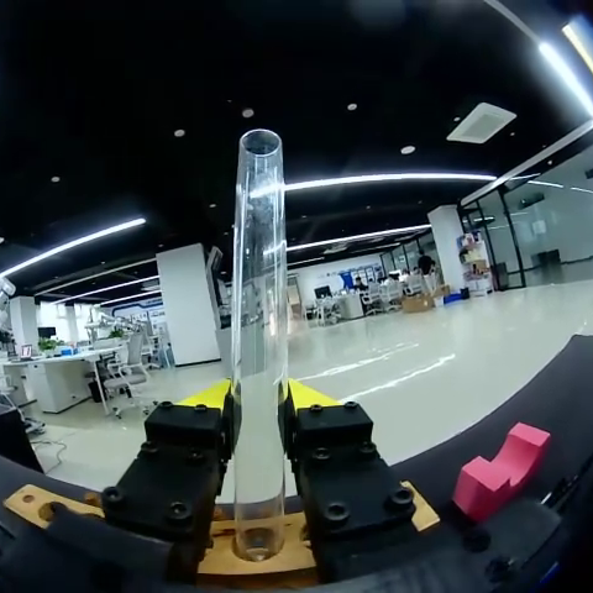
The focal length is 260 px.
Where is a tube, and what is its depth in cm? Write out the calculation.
Pixel: (260, 315)
Opposite edges: (232, 345), (287, 345)
Size in pixels = 287 − 232 = 55 px
Physical size ≈ 2.1 cm
Depth = focal length × physical size / size in pixels = 260 × 2.1 / 55 = 9.9 cm
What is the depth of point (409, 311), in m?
5.434
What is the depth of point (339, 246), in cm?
578.5
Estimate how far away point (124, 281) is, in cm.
559.4
